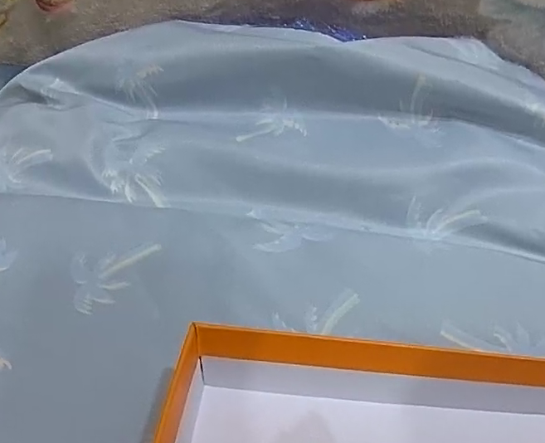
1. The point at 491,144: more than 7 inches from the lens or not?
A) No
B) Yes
B
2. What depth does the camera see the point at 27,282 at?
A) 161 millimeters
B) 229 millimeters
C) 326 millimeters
B
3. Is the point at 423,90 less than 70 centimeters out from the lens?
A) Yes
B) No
A
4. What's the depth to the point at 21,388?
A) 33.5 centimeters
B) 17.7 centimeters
B
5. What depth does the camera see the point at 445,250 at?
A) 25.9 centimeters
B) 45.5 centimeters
A
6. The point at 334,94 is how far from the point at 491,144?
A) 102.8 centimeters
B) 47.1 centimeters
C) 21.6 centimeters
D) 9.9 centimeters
D
